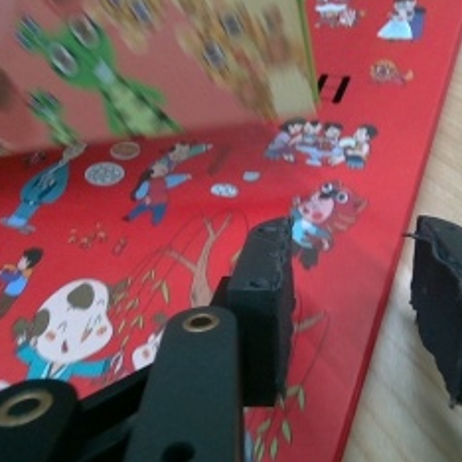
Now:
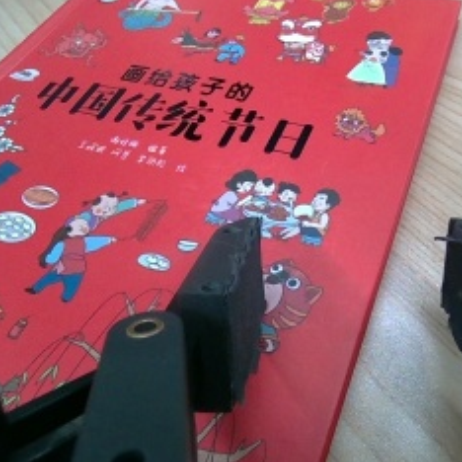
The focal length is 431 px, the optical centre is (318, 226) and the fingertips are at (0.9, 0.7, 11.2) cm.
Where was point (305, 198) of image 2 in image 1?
[347, 132]
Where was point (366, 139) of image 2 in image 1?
[397, 83]
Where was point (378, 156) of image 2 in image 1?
[408, 97]
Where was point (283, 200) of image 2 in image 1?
[329, 136]
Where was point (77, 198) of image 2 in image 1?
[156, 148]
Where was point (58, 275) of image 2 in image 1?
[147, 206]
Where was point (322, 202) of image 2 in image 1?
[363, 134]
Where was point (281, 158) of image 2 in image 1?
[324, 104]
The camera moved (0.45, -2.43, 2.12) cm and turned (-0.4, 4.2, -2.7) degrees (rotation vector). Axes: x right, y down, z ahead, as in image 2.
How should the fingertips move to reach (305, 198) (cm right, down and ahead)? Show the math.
Same point in image 1: (347, 132)
Lens distortion: small
Corrected for the turn = (347, 132) rotated by (0.4, -4.2, 2.7) degrees = (320, 130)
Disparity in y = 130 - 198 = -68 px
Pixels from centre = 130 - 226 = -96 px
Depth = (focal length * move down - pixels from centre * move ahead) / disparity = (431 * (-2.43) - (-96) * 2.12) / (-68) = (-1047.33 - (-203.52)) / (-68) = -843.81 / (-68) = 12.4 cm
Right of the camera = (x - centre x) * depth / focal length = (305 - 318) * 12.4 / 431 = -0.4 cm
Down from the camera = (y - centre y) * depth / focal length = (198 - 226) * 12.4 / 431 = -0.8 cm
From the fingertips = (right, down, depth) - fingertips = (-0.4, -0.8, 12.4) - (0.9, 0.7, 11.2) = (-1.3, -1.5, 1.2) cm
Would closing now pinch that exact spot? no
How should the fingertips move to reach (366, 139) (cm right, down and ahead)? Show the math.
Same point in image 1: (397, 83)
Lens distortion: small
Corrected for the turn = (397, 83) rotated by (0.4, -4.2, 2.7) degrees = (372, 84)
Disparity in y = 84 - 139 = -55 px
Pixels from centre = 84 - 226 = -142 px
Depth = (focal length * move down - pixels from centre * move ahead) / disparity = (431 * (-2.43) - (-142) * 2.12) / (-55) = (-1047.33 - (-301.04)) / (-55) = -746.29 / (-55) = 13.6 cm
Right of the camera = (x - centre x) * depth / focal length = (366 - 318) * 13.6 / 431 = 1.5 cm
Down from the camera = (y - centre y) * depth / focal length = (139 - 226) * 13.6 / 431 = -2.7 cm
From the fingertips = (right, down, depth) - fingertips = (1.5, -2.7, 13.6) - (0.9, 0.7, 11.2) = (0.6, -3.4, 2.4) cm
Would closing now pinch that exact spot? no
